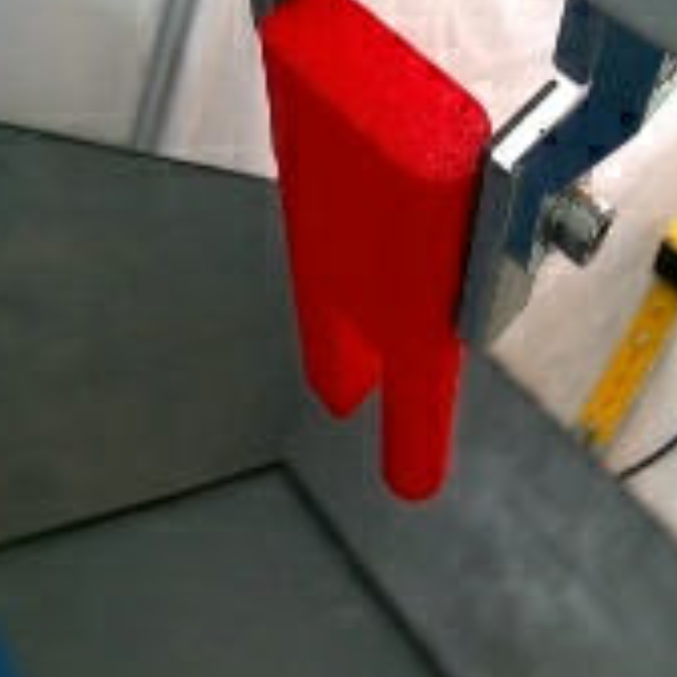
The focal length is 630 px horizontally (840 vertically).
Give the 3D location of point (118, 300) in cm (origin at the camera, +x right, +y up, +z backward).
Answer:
(-16.6, 2.2, -48.1)

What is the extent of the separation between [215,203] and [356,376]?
1.354 feet

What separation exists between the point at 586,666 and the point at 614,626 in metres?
0.036

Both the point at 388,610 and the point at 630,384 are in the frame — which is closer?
the point at 388,610

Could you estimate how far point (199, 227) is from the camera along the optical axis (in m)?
0.549

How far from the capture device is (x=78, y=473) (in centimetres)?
44.6

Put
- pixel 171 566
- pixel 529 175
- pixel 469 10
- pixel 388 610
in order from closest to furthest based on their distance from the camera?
pixel 529 175 → pixel 171 566 → pixel 388 610 → pixel 469 10

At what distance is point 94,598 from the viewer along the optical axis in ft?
1.367

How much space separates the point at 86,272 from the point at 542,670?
0.422 m

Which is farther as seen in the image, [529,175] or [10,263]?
[10,263]

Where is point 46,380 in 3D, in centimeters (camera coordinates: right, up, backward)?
(-19.9, -2.2, -43.3)

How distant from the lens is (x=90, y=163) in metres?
0.473

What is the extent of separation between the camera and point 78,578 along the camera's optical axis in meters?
0.421

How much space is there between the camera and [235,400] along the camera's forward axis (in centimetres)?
56.5

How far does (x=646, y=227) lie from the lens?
0.622 metres

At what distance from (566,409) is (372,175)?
61.3cm

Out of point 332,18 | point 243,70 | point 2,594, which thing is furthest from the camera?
point 243,70

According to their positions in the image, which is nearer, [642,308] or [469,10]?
[642,308]

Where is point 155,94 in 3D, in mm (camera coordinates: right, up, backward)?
(-292, 292, -1011)

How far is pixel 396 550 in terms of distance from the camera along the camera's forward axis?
0.556 meters

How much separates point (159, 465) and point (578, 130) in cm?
45.4

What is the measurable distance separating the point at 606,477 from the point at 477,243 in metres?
0.511

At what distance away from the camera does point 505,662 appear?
0.506 meters
